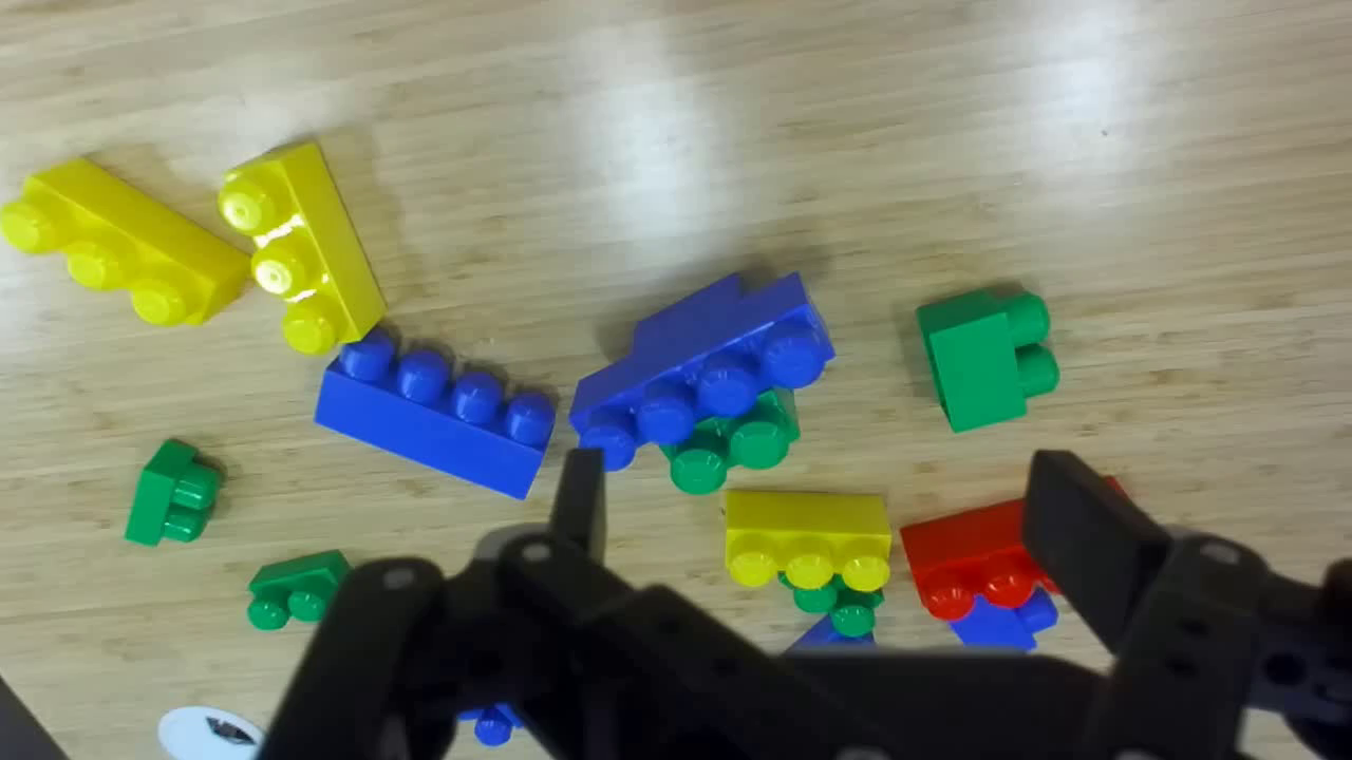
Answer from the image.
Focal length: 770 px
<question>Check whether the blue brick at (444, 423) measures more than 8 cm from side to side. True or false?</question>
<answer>False.</answer>
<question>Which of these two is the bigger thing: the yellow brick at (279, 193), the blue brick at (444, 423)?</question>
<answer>The blue brick.</answer>
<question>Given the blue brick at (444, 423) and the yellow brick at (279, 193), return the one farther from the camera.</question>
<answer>The blue brick.</answer>
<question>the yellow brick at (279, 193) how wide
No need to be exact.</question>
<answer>5 cm.</answer>
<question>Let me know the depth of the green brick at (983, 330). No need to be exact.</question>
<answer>39 cm.</answer>
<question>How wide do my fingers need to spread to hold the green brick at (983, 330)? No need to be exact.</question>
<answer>6 cm.</answer>
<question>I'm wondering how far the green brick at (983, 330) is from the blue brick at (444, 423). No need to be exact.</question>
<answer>29 cm.</answer>
